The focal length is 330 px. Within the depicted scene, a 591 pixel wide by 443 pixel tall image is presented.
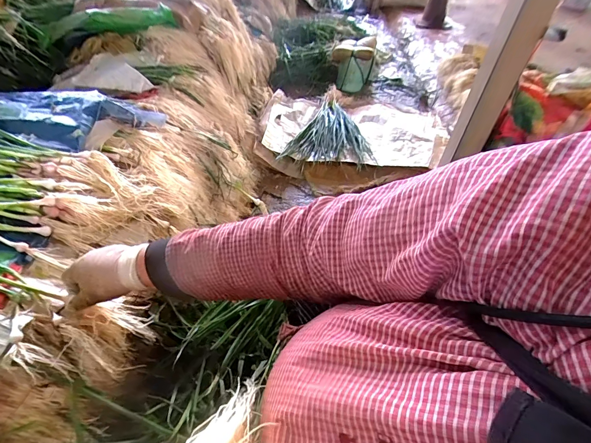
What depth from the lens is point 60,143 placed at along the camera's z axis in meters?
0.644

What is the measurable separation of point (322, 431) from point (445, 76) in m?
1.924

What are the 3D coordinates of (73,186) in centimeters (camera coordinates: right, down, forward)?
(-39.2, -6.1, 58.0)

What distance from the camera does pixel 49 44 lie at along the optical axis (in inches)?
38.77

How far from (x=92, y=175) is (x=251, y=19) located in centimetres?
137.3

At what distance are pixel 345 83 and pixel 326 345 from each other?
168.0 cm

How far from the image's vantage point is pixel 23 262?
1.575 ft

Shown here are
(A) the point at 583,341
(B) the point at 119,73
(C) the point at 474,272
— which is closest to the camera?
(A) the point at 583,341

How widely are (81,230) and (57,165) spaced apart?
0.464ft

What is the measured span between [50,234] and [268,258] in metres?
0.394

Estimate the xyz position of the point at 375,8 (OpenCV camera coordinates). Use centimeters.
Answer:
(53.8, -142.7, 219.2)

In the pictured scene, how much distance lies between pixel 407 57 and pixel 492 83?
4.331 ft

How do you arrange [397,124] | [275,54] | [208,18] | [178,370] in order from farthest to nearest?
1. [275,54]
2. [397,124]
3. [208,18]
4. [178,370]

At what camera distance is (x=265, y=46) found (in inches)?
62.42

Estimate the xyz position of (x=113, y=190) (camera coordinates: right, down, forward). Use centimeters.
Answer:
(-33.9, -5.8, 60.9)

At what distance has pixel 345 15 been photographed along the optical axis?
7.167 feet

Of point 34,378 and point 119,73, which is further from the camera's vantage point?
point 119,73

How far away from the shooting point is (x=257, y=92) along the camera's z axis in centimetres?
145.2

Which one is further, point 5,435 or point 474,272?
point 5,435

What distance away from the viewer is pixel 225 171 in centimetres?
98.2

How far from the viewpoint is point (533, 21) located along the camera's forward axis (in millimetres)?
757

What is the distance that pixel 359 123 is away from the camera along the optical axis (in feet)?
4.873

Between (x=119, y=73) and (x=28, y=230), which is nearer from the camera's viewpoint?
(x=28, y=230)
